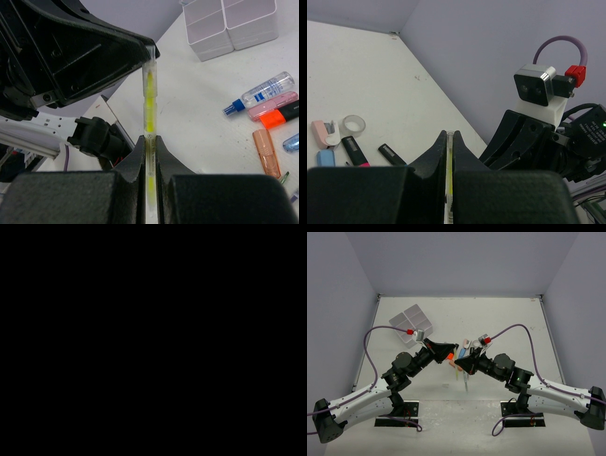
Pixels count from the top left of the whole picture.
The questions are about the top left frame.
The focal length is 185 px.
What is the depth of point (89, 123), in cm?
42.8
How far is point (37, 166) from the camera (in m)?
0.794
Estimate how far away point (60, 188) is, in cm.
3.2
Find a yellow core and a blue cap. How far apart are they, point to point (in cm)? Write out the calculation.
Yellow core: pixel (149, 93), depth ~ 12.2 cm
Blue cap: pixel (238, 105), depth ~ 35.9 cm
Difference across the image ~ 17.1 cm
Depth difference = 35.9 - 12.2 = 23.7 cm
Straight-line distance = sqrt(difference across the image**2 + depth difference**2) = sqrt(17.1**2 + 23.7**2) = 29.2 cm
